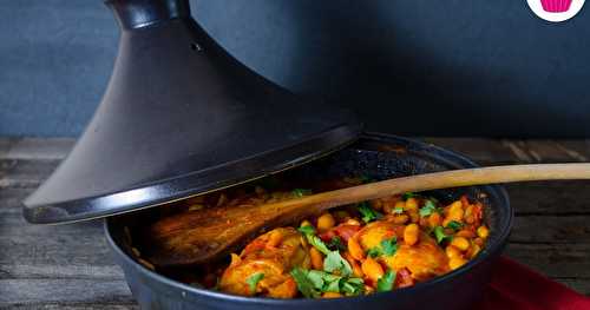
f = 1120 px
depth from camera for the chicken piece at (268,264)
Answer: The camera is 76.8 centimetres from the chicken piece at (268,264).
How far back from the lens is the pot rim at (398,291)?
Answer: Around 69.4 centimetres.
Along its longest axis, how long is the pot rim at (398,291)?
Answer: Roughly 25.5 centimetres at its longest.
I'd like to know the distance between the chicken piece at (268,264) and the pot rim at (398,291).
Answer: ~11.1 centimetres
